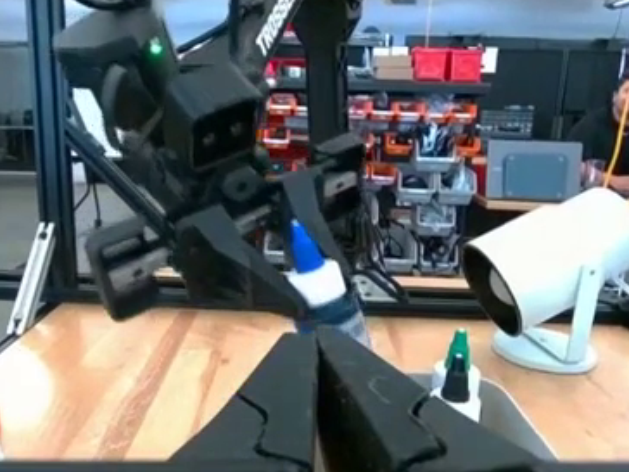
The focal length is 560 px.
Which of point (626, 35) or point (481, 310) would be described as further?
point (626, 35)

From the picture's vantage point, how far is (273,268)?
0.933 ft

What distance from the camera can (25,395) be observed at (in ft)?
1.565

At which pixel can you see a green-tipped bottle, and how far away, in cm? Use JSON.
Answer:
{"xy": [458, 343], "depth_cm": 34.0}

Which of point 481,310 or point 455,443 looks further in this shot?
point 481,310

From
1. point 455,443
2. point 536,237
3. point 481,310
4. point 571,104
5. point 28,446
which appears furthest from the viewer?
point 571,104

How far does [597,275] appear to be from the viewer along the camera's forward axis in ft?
1.858

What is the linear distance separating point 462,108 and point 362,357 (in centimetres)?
230.9

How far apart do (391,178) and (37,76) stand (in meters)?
1.744

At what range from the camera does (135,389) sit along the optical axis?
0.501 m

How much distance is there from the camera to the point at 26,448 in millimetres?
401

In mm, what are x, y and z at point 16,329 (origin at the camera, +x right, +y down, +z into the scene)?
(-342, 107, 607)

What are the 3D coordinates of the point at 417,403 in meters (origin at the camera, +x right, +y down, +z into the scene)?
(0.013, 0.022, 0.073)

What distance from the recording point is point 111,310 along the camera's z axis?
0.978ft

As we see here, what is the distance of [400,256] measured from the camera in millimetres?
2398

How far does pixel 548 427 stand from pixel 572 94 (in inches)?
175.45

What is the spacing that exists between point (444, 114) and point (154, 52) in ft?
6.710

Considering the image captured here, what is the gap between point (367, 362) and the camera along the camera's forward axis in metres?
0.087
